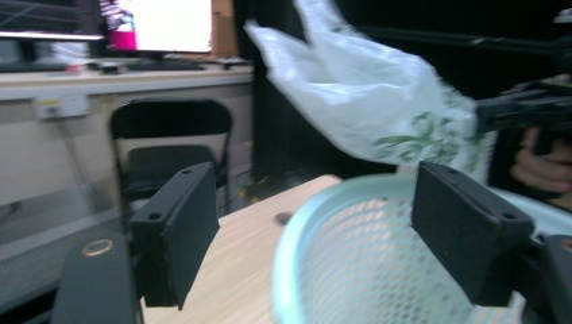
Point (513,274) appears at a camera distance of 0.07 metres.
Of point (240,215) and point (194,34), the lower depth value goes to point (240,215).
Comparing how far point (182,33) and point (466,274) are from the camera, the farther is point (182,33).
Looking at point (42,240) and point (92,50), what sits nearer the lens is point (42,240).
The vector from point (240,215) to point (92,50) has a length of 1.55 metres.
The distance of point (194,34) from point (513,274) is about 2.01 metres.
